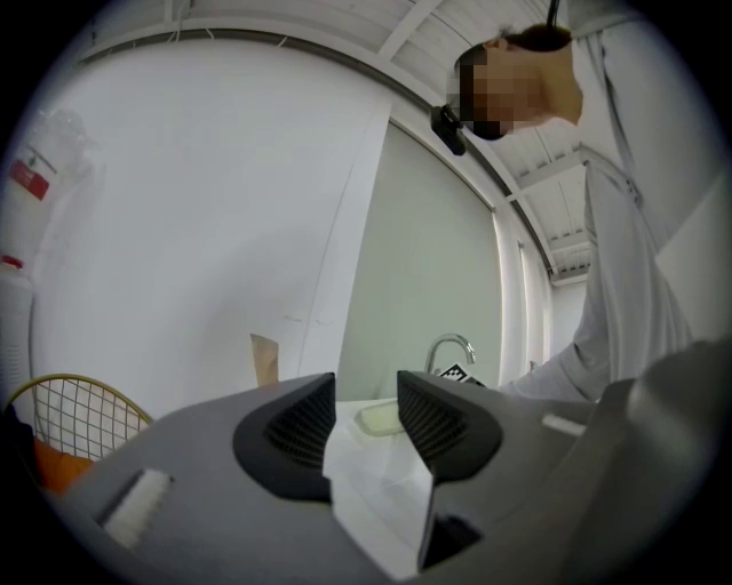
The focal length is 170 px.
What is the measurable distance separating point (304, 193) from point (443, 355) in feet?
3.128

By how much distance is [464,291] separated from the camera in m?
1.052

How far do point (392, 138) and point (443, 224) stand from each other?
744 mm

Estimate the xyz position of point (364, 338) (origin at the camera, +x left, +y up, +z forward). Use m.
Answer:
(0.015, -0.181, 0.637)

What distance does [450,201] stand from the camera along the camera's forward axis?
1.196 metres

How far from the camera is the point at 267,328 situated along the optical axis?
0.369m

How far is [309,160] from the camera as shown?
0.501 m

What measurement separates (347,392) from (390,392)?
198 millimetres

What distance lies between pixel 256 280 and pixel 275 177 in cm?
33.0

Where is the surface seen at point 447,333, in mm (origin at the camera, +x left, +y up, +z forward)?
(-439, -234, 891)

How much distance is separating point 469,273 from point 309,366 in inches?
46.31

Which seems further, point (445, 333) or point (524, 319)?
point (524, 319)

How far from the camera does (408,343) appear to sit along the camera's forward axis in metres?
0.741

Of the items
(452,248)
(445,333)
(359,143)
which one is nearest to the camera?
(359,143)

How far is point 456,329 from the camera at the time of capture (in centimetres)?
94.1

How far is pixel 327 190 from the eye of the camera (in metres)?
0.511

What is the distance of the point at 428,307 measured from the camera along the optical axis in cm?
84.2

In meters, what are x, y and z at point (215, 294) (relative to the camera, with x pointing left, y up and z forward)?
(0.352, -0.008, 0.323)

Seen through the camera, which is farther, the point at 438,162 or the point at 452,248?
the point at 438,162

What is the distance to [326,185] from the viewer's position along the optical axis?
0.512 m

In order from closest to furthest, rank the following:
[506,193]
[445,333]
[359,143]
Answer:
[359,143]
[445,333]
[506,193]

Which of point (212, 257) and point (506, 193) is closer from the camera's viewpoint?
point (212, 257)

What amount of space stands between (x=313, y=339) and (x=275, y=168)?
1.766 feet
